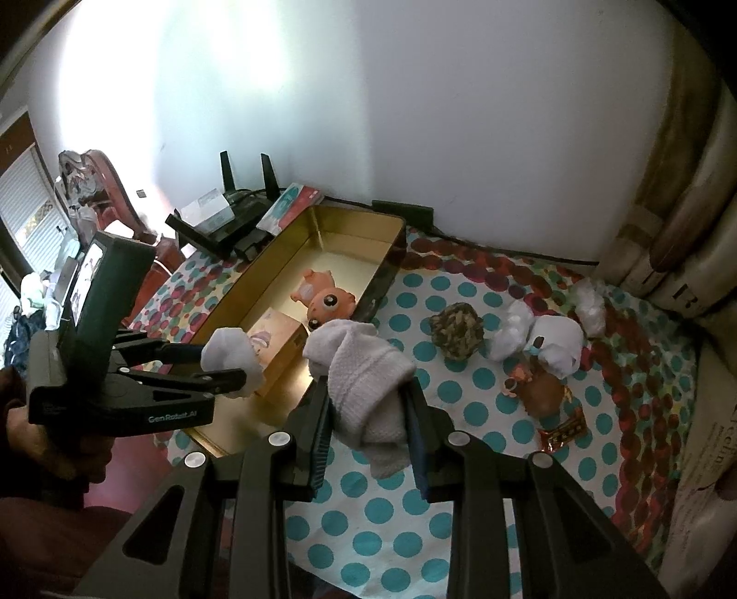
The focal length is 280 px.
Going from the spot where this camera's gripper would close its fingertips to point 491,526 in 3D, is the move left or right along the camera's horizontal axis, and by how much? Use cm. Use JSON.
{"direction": "right", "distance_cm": 2.6}

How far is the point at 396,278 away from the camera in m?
0.355

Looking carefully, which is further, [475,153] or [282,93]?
[282,93]

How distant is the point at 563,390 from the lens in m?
0.209

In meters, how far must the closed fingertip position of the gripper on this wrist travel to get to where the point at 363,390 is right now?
0.034

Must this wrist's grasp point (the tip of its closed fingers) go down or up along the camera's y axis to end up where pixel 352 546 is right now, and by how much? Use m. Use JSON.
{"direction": "down", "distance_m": 0.158}

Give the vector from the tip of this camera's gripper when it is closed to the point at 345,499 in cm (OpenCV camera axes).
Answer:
(-2.0, 12.4, 7.7)

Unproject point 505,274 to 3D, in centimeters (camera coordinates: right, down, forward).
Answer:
(18.2, -5.1, 33.9)

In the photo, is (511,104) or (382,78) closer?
(511,104)

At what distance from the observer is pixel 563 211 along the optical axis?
29.0cm

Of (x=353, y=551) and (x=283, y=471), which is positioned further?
(x=353, y=551)

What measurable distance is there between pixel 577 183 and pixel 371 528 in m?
0.431

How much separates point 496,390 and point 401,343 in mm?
112

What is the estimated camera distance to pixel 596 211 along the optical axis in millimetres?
260

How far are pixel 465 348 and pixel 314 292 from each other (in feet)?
0.532

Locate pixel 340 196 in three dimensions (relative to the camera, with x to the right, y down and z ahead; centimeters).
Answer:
(-4.6, -19.8, 45.0)

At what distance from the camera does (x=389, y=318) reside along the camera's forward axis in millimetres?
319

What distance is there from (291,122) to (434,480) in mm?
480

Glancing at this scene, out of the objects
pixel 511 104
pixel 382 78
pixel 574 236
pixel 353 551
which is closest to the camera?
pixel 353 551

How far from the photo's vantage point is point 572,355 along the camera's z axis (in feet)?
0.711

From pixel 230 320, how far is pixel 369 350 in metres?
0.266

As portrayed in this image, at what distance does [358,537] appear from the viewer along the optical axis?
7.22 inches

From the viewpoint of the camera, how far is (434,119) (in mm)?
287

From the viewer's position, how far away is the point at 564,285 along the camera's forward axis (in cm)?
31.8

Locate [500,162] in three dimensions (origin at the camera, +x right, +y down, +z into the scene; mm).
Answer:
(167, -189, 291)

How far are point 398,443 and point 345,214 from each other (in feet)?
1.104

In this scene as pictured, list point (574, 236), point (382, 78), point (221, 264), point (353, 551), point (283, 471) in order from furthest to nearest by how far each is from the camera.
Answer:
point (221, 264)
point (574, 236)
point (382, 78)
point (353, 551)
point (283, 471)
